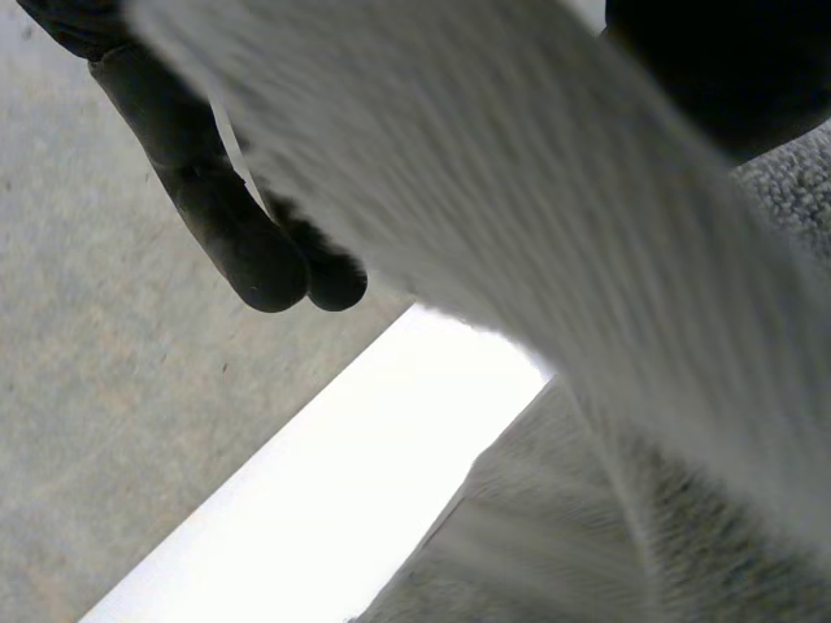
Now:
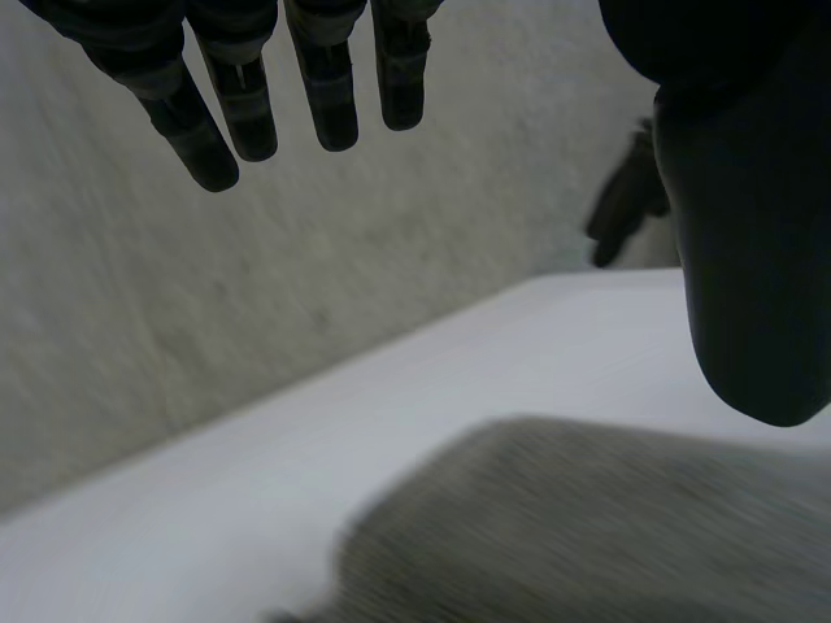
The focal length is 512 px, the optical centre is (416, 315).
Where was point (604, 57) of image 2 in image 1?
out of view
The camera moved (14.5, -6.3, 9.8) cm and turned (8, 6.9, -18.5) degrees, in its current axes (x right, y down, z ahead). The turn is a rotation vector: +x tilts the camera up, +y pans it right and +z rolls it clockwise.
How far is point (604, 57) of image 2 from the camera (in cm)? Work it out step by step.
Same point in image 1: out of view, so can't triangulate
Depth by eye ~ 107.7 cm
